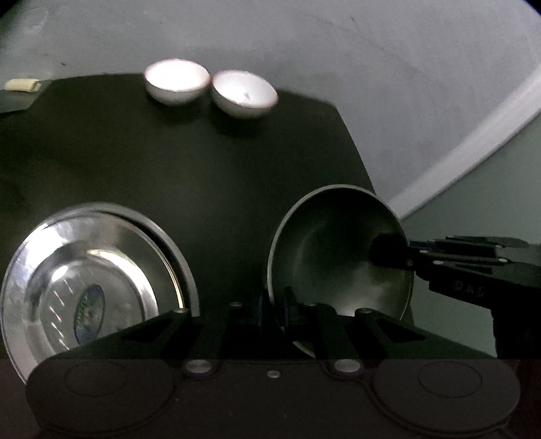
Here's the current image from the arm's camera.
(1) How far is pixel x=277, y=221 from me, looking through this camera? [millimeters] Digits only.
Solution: 273
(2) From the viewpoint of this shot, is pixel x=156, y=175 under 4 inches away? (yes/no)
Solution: no
